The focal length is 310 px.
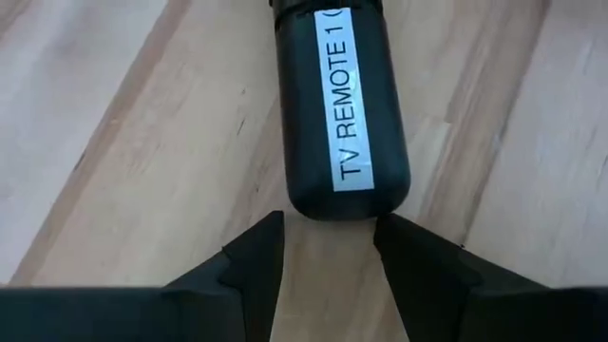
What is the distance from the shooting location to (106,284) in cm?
11.7

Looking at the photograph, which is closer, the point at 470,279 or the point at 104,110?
the point at 470,279

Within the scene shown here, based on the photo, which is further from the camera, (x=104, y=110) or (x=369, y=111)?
(x=104, y=110)

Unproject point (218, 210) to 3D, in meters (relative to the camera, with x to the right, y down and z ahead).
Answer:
(-0.034, 0.014, 0.119)

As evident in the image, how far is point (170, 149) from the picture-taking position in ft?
0.411

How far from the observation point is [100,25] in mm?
140

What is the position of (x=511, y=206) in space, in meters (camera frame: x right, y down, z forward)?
(0.073, 0.012, 0.109)

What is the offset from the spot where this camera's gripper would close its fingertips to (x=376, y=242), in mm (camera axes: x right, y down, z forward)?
(15, 6, 1)

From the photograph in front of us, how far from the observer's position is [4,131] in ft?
0.442

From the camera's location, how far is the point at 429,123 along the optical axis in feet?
0.387

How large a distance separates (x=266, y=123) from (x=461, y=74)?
0.261 feet

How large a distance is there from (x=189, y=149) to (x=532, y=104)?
0.442 ft

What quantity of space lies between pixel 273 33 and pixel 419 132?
0.242ft

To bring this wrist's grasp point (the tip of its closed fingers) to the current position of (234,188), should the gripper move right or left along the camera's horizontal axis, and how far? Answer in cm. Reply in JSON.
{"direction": "left", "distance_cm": 3.8}

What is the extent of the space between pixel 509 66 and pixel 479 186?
1.99 inches

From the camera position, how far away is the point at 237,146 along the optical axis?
123mm

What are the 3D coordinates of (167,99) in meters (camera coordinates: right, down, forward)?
(-0.059, -0.032, 0.130)

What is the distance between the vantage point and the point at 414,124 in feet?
0.388

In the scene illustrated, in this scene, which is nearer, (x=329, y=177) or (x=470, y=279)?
(x=470, y=279)

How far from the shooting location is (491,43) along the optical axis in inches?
4.80

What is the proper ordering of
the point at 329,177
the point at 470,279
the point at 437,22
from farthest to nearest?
the point at 437,22 → the point at 329,177 → the point at 470,279

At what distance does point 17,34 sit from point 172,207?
117 mm

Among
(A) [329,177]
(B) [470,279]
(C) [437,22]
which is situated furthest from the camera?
(C) [437,22]

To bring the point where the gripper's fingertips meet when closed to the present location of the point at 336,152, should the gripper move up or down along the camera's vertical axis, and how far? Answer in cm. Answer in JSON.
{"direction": "up", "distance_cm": 2.6}

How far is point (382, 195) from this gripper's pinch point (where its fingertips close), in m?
0.026

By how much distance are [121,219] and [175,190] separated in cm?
2.5

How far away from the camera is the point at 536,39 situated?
0.396 feet
